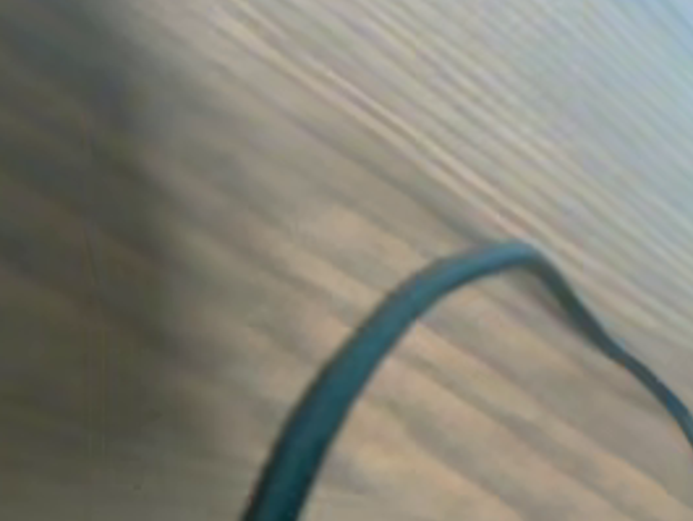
Query: which one is more distant point (x=150, y=150) or point (x=6, y=278)
1. point (x=6, y=278)
2. point (x=150, y=150)
Result: 2
Query: Give me the range from the camera to point (x=356, y=226).
1. 20.4cm
2. 31.1cm
3. 13.3cm
4. 47.6cm
Result: 1
Query: How far is point (x=545, y=124) from point (x=411, y=56)?
1. 12.8cm
2. 5.8cm
3. 2.7cm
4. 1.2cm
Result: 2
Query: Is point (x=545, y=124) less than 70cm from the camera?
1. Yes
2. No
Result: 1
Query: What's the range from the camera to point (x=411, y=56)?
1. 23.0cm
2. 12.1cm
3. 43.6cm
Result: 1
Query: distance from camera to point (x=600, y=401)?
1. 37.3cm
2. 26.1cm
Result: 2
